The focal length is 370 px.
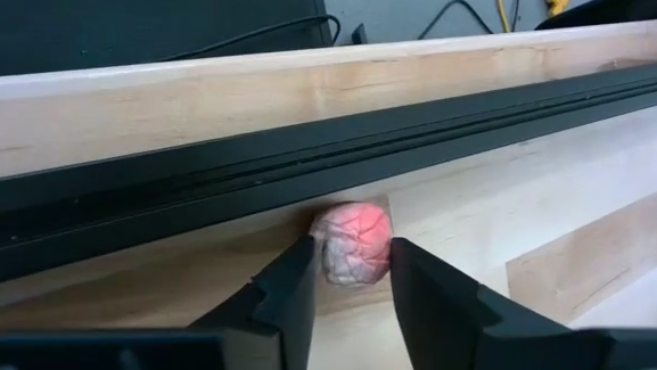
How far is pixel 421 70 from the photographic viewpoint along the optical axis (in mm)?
135

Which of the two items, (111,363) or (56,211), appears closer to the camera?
(111,363)

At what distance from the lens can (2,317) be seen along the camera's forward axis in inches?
3.31

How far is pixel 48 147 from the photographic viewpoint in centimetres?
8.7

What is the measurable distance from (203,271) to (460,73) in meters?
0.116

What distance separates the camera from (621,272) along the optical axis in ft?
0.651

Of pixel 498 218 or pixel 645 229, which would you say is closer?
pixel 498 218

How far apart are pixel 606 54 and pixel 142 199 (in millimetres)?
214

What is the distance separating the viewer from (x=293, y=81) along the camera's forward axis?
113 millimetres

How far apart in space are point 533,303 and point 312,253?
0.126 m

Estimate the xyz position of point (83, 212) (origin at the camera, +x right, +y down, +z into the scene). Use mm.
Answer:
(-52, 6, 76)

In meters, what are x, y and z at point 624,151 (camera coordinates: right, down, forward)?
(0.155, -0.017, 0.195)

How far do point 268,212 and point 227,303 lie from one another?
49mm

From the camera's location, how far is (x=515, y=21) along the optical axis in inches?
49.33

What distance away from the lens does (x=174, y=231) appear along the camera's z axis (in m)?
0.083

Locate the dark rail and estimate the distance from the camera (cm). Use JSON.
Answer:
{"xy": [180, 196], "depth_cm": 8.4}

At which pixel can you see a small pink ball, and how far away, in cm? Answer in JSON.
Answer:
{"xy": [353, 241], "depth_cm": 10.4}

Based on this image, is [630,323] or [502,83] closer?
[502,83]

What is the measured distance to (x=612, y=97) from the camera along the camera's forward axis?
151 mm
